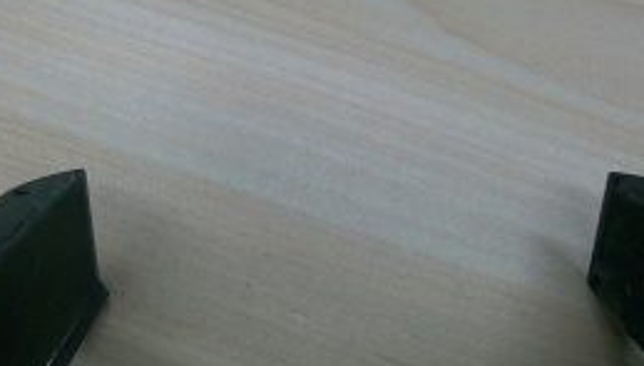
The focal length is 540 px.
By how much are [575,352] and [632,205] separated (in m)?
0.032

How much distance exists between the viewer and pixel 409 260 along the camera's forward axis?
103 mm

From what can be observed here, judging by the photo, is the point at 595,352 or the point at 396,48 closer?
the point at 595,352

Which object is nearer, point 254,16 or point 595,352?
point 595,352

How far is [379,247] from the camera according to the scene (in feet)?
0.339

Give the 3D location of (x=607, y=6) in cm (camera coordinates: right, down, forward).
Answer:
(6.8, -4.2, 13.0)

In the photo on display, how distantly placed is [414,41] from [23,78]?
88mm

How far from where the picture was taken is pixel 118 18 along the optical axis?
0.123 metres

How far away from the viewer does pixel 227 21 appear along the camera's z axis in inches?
4.87

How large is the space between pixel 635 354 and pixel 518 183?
0.117ft

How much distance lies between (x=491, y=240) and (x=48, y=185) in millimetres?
78

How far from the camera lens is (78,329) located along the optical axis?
0.093 meters

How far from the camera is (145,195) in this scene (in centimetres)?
10.5

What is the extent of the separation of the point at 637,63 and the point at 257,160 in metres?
0.088

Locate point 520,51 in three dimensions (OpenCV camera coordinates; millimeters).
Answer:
(45, -30, 124)

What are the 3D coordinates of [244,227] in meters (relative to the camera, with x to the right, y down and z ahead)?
(-0.015, 0.008, 0.104)

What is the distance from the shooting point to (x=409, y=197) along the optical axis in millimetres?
108

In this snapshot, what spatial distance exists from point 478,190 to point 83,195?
7.3 cm

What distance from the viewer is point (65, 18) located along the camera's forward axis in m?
0.122

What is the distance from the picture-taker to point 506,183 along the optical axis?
0.361 ft
